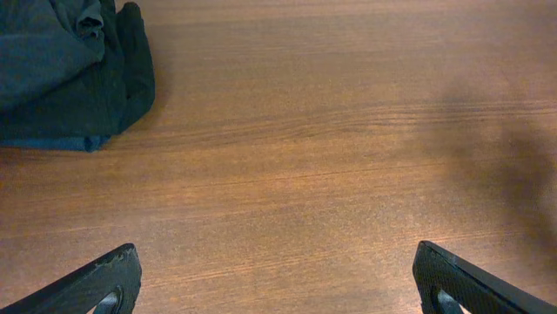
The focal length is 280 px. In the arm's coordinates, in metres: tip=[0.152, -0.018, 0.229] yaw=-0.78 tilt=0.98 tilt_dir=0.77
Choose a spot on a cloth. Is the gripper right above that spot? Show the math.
Cloth: pixel (97, 103)
Going straight down, the gripper lands at: (269, 299)
Error right in the picture ≈ -0.220 m
Error up in the picture ≈ 0.211 m
Picture right, in the arm's axes = (cos(yaw), sin(yaw)) = (cos(-0.78), sin(-0.78)) = (0.711, -0.703)
Picture up, in the arm's axes = (-sin(yaw), cos(yaw)) = (0.703, 0.711)
Move = error right * picture right + error up * picture up = -0.220 * (0.711, -0.703) + 0.211 * (0.703, 0.711) = (-0.008, 0.305) m
New position = tip + move = (0.152, -0.018) + (-0.008, 0.305) = (0.144, 0.287) m
Length of the move = sqrt((-0.008)^2 + 0.305^2) = 0.305 m
Lined up (within 0.02 m)? 0.305 >= 0.02, so no
